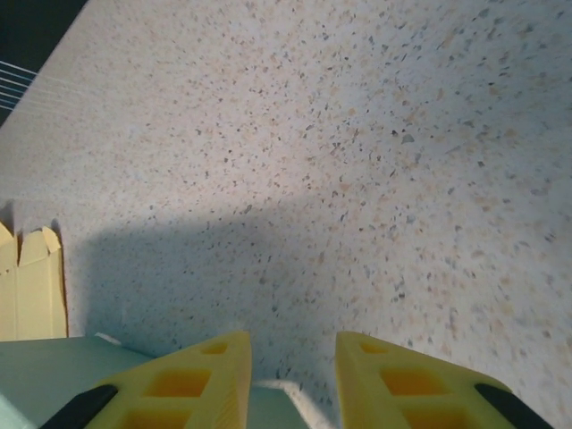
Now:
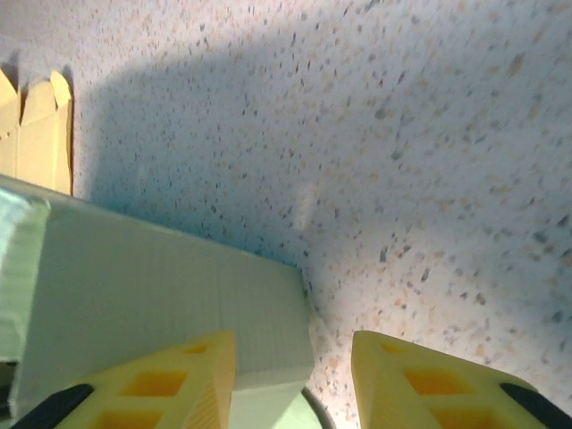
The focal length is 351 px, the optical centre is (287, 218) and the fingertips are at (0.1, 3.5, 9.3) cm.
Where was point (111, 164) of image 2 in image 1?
[96, 302]
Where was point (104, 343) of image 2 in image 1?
out of view
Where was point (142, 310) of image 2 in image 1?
out of view
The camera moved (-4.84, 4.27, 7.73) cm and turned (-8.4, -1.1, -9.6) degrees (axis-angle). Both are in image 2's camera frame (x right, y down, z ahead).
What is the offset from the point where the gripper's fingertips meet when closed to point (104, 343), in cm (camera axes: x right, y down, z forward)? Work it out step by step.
Same point in image 1: out of view, so can't triangulate
Depth by eye ≈ 7.8 cm
Right of the camera = (x - centre x) × depth / focal length = (104 - 287) × 7.8 / 351 = -4.1 cm
Down from the camera = (y - centre y) × depth / focal length = (343 - 218) × 7.8 / 351 = 2.8 cm
Offset = (right, down, depth) - fingertips = (-4.1, 2.8, 7.8) - (0.1, 3.5, 9.3) = (-4.2, -0.7, -1.5) cm
Is that point where the fingertips would close? maybe
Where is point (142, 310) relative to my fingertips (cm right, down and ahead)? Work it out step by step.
Same point in image 1: out of view, so can't triangulate
Depth by eye ≈ 8.8 cm
Right of the camera = (x - centre x) × depth / focal length = (142 - 287) × 8.8 / 351 = -3.6 cm
Down from the camera = (y - centre y) × depth / focal length = (310 - 218) × 8.8 / 351 = 2.3 cm
Offset = (right, down, depth) - fingertips = (-3.6, 2.3, 8.8) - (0.1, 3.5, 9.3) = (-3.7, -1.2, -0.5) cm
Is that point where the fingertips would close? maybe
